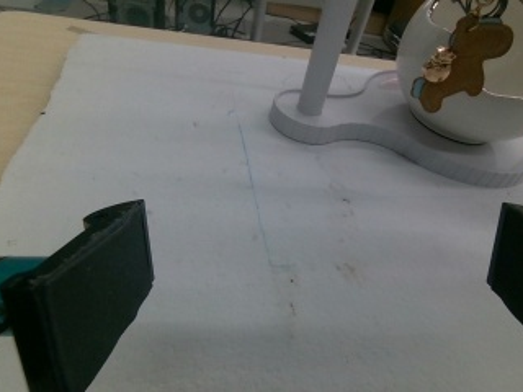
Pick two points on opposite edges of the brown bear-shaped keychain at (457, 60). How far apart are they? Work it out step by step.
True size ≈ 3.5 cm
Edge pixels: (442, 48), (483, 80)
Size in pixels = √((483 - 442)² + (80 - 48)²) = 52 px
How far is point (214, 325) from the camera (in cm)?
15.7
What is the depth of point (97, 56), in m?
0.300
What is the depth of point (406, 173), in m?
0.272
